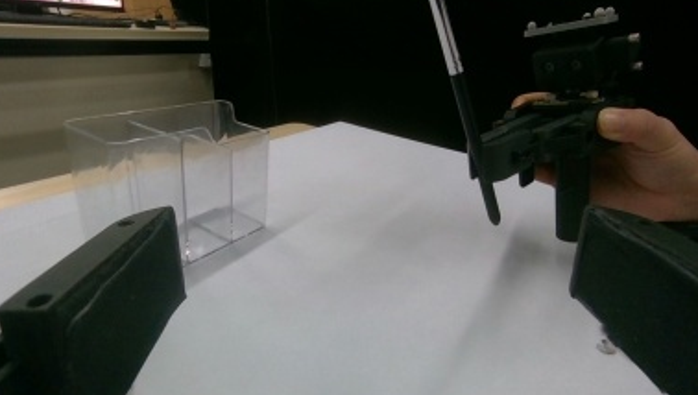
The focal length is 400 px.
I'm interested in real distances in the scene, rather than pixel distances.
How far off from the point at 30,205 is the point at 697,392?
42.9cm

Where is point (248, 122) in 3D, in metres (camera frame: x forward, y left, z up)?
(1.562, 0.397, 0.295)

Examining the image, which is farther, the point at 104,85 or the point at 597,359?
the point at 104,85

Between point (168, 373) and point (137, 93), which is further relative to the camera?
point (137, 93)

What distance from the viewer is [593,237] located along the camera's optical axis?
7.9 cm

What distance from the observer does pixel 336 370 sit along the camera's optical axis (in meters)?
0.22

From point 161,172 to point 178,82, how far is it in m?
1.61

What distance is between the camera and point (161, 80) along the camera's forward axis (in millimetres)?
1595

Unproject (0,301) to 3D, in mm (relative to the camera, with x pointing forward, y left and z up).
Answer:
(232, 209, -63)

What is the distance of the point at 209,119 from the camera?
32.8cm

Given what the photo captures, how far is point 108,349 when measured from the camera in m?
0.06

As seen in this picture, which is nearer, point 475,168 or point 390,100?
point 475,168

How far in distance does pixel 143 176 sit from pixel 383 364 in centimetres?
17.8

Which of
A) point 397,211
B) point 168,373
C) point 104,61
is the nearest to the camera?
point 168,373

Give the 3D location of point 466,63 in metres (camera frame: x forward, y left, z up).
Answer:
(1.213, -0.352, 0.404)

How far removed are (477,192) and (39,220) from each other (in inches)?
17.02

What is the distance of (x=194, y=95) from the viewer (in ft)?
5.75

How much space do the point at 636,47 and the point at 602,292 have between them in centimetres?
25.2

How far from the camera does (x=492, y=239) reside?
376mm

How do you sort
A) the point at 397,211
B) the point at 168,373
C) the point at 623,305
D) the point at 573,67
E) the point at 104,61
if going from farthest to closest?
1. the point at 104,61
2. the point at 397,211
3. the point at 573,67
4. the point at 168,373
5. the point at 623,305

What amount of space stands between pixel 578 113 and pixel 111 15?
6.102 feet

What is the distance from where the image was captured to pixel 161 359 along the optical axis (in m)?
0.21

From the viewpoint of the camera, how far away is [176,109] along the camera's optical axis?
0.30 m
